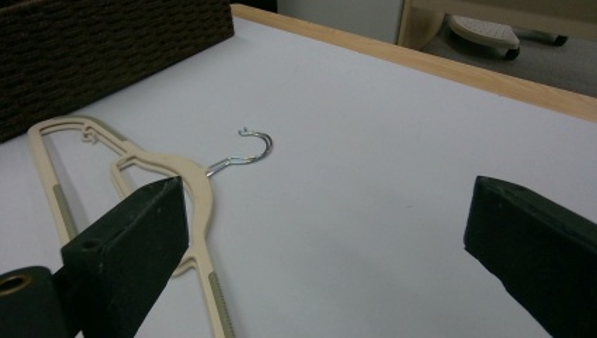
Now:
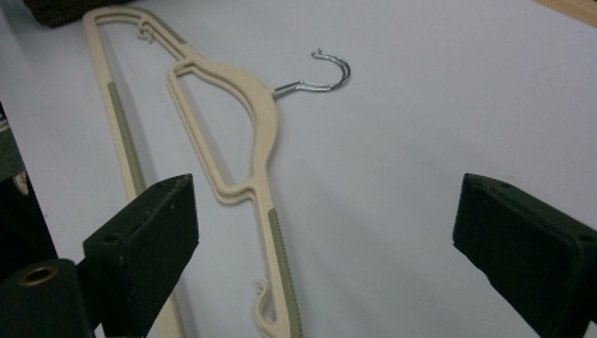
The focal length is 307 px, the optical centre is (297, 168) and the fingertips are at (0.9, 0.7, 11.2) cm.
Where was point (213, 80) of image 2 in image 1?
[153, 168]
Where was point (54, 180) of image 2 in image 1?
out of view
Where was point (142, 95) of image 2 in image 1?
[88, 191]
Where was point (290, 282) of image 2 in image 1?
[233, 335]
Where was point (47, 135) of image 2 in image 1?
out of view
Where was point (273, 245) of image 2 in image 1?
[214, 305]
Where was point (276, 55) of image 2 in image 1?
[208, 138]
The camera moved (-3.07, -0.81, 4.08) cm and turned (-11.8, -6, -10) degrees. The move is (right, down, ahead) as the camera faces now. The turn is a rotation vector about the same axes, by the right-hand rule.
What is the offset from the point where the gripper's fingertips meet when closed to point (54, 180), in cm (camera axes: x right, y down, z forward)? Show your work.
Same point in image 1: out of view, so can't triangulate
Depth by eye: about 22.6 cm
Right of the camera: about -18.2 cm
Down from the camera: about 0.9 cm
From the fingertips = (right, down, depth) - fingertips = (-18.2, 0.9, 22.6) - (0.9, 0.7, 11.2) = (-19.1, 0.2, 11.4) cm
Between the fingers? no
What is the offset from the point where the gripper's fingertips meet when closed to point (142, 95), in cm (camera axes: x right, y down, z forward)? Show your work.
Same point in image 1: (88, 191)
Lens distortion: small
Corrected for the turn = (88, 191) rotated by (11.8, 6, 10) degrees = (134, 96)
Parallax in x = 134 - 142 = -8 px, too small to triangulate
Depth by eye: about 27.3 cm
Right of the camera: about -13.9 cm
Down from the camera: about -6.6 cm
From the fingertips = (right, down, depth) - fingertips = (-13.9, -6.6, 27.3) - (0.9, 0.7, 11.2) = (-14.8, -7.3, 16.1) cm
Between the fingers? no
